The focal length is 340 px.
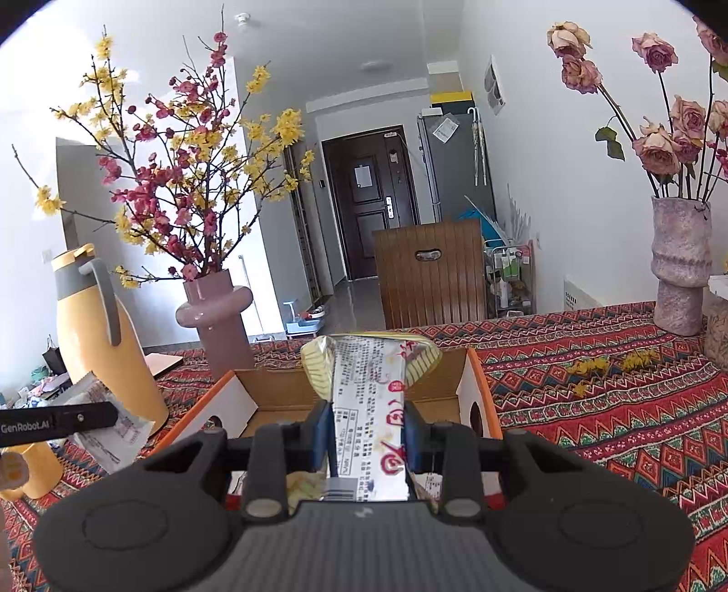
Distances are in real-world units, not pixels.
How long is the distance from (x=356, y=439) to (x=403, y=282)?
3.633 ft

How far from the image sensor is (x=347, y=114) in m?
3.93

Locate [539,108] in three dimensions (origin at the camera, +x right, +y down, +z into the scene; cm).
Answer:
(80.1, -101.2, 115.7)

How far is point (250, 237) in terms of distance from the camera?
107.44 inches

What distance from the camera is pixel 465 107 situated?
2485 mm

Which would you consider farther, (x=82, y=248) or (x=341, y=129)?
(x=341, y=129)

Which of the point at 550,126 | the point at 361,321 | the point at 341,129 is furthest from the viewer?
the point at 341,129

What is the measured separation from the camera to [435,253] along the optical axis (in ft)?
3.77

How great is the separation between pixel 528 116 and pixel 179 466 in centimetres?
189.5

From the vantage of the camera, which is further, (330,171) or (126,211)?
(330,171)

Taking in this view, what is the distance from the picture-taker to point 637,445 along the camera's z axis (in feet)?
0.81

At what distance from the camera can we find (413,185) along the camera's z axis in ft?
14.32

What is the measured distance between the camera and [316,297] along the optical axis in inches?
148.90

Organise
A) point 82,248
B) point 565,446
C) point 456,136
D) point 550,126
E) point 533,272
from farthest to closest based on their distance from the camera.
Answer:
point 456,136, point 533,272, point 550,126, point 82,248, point 565,446

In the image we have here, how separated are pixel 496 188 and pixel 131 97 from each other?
3469 millimetres

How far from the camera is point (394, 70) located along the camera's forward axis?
3066mm

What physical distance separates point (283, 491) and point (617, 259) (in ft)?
3.85

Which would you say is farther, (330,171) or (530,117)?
(330,171)

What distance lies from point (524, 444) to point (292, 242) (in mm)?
3443

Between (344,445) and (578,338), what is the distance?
1.741 ft

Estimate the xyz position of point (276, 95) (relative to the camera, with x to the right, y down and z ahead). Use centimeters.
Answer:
(-99.7, -262.8, 306.3)

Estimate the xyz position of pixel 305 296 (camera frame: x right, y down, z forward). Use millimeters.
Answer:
(-625, -335, 3503)

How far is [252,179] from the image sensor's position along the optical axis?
52.4cm
